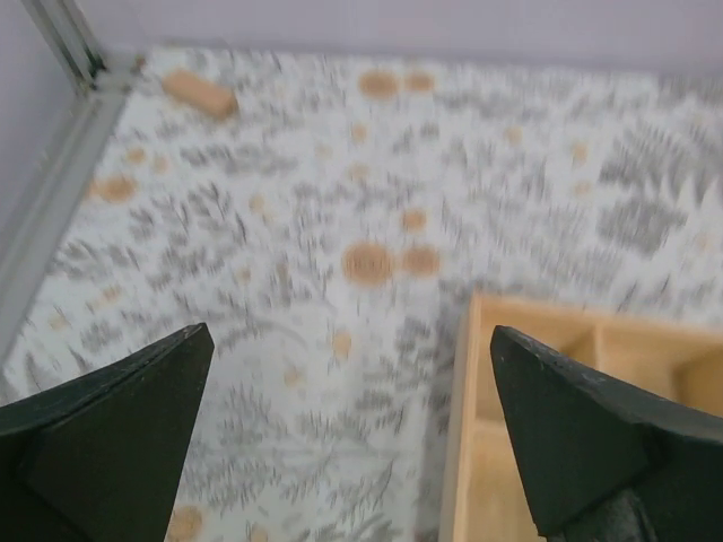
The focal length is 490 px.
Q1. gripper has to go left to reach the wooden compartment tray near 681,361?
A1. no

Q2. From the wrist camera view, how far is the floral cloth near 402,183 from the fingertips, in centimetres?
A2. about 28.0 centimetres

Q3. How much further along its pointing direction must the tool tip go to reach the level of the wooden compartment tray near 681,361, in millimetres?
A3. about 76 millimetres

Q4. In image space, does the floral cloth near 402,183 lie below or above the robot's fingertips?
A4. above

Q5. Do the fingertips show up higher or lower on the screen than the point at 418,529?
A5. higher

